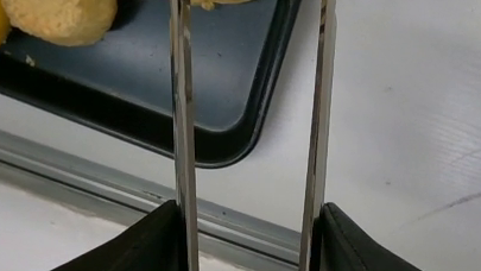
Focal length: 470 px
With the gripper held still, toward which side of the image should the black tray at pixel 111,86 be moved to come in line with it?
right

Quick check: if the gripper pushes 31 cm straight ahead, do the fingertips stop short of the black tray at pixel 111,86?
No.

